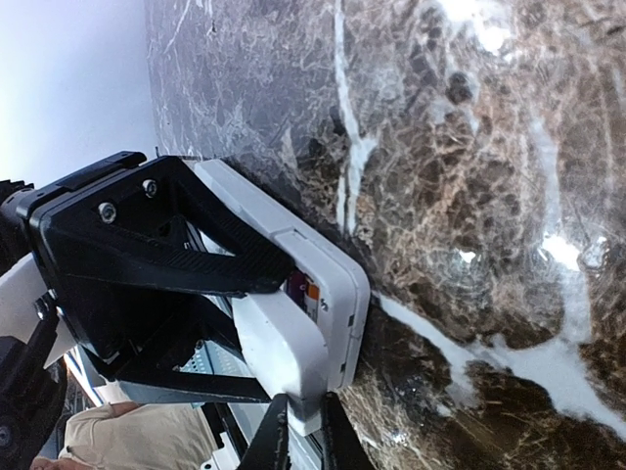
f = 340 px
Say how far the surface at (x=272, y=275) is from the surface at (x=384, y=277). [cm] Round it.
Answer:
3cm
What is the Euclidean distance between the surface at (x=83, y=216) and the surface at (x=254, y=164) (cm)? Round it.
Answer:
8cm
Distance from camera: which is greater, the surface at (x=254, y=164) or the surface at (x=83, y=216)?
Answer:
the surface at (x=254, y=164)
